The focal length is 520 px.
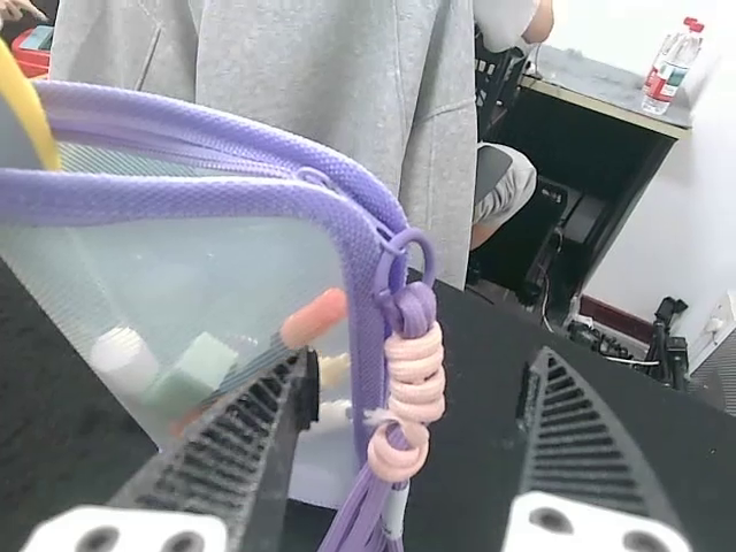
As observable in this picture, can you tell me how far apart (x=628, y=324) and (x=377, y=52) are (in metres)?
1.64

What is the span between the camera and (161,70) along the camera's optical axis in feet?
1.90

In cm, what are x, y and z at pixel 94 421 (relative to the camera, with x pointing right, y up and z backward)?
(-14.7, -7.6, -27.2)

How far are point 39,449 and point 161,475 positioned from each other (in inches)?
8.54

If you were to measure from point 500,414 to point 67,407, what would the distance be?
0.25 m

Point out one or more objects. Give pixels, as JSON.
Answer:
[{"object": "orange pen", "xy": [311, 317]}, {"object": "pouch", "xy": [173, 253]}, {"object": "green eraser", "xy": [200, 361]}]

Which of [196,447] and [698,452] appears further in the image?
[698,452]

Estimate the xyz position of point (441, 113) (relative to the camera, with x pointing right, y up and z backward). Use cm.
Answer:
(6.3, 16.0, -51.0)

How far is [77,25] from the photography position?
22.56 inches

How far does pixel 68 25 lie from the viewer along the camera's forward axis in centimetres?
57.4

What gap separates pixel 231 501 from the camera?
0.280 ft

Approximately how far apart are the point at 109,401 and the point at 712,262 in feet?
5.71

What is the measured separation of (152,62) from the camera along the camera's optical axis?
1.893ft

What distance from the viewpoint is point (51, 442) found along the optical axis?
0.26m

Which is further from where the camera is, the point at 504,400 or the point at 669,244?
the point at 669,244

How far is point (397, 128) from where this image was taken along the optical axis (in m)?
0.51

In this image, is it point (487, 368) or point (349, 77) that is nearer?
point (487, 368)

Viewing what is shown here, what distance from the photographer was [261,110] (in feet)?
1.77
